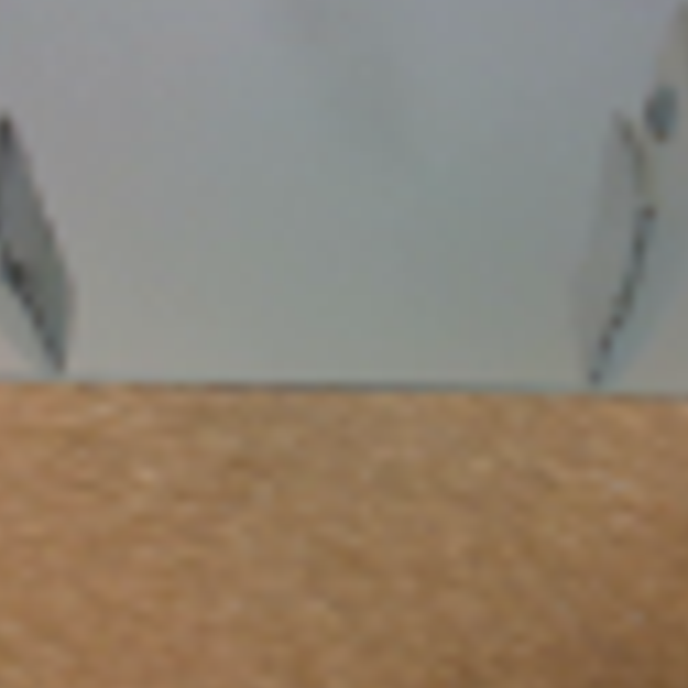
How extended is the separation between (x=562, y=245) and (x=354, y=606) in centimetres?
14.0

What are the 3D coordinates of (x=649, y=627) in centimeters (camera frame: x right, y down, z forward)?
(10.0, 9.3, 38.0)

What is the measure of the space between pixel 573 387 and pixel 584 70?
0.459 ft

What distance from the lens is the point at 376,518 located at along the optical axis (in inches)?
15.99

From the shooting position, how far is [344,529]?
1.326 ft

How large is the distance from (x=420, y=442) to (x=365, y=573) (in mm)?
55

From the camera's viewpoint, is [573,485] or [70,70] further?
[573,485]

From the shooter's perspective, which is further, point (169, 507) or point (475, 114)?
point (169, 507)

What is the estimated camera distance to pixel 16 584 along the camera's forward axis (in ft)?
1.289

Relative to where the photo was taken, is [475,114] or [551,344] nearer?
[475,114]

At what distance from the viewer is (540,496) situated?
0.410 m

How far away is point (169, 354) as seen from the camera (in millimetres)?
437

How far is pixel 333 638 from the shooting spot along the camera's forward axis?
1.253 ft

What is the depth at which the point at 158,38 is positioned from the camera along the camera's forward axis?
0.336 m

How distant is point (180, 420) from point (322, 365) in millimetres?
57

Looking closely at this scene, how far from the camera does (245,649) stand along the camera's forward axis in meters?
0.380

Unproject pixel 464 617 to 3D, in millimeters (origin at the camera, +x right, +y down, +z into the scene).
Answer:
(40, 91, 386)

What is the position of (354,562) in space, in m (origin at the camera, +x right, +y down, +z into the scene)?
(0.004, 0.075, 0.397)

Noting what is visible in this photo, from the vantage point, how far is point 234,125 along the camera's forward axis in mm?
357

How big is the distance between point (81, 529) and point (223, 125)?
0.150 metres

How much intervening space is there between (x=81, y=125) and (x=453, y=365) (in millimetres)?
163
